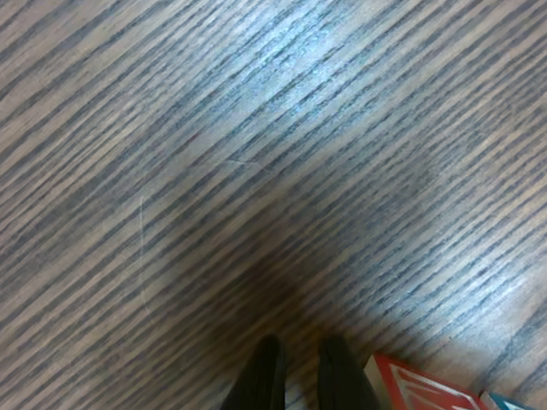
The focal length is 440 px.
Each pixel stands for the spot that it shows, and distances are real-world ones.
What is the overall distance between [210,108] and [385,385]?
0.075 metres

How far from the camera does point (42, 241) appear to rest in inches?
4.40

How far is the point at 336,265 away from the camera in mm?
107

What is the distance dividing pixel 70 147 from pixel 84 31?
0.028m

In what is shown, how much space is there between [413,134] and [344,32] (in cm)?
3.0

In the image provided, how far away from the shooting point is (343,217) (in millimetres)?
106

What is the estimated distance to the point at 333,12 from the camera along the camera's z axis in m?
0.103

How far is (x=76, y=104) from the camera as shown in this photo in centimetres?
10.9

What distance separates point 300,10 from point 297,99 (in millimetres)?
21

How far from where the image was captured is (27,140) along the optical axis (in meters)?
0.110

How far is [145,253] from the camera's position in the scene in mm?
110

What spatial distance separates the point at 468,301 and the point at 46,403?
0.112 meters

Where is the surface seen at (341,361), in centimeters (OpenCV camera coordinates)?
(1.3, 2.9, 7.9)

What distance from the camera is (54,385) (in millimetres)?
115

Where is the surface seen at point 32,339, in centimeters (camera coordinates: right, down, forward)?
(-6.1, 3.5, 11.4)

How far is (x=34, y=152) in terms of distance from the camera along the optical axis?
110 millimetres

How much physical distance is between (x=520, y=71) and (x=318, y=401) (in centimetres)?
9.5

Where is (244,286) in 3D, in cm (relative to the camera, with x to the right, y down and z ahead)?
(-0.7, 2.0, 10.9)
